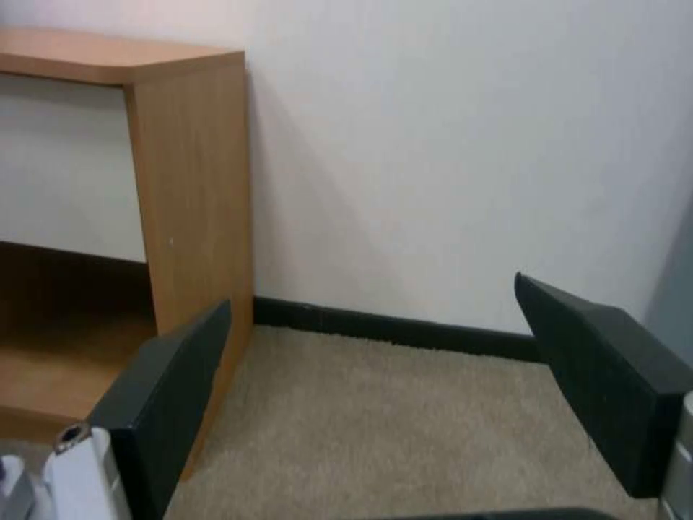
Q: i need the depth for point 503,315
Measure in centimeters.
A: 76.6 cm.
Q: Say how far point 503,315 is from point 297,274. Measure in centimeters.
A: 45.7 cm.
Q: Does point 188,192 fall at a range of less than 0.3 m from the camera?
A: No.
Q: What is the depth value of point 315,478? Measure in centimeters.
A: 55.9 cm.
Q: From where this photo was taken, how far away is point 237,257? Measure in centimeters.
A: 66.4 cm.
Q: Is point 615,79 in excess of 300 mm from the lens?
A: Yes.
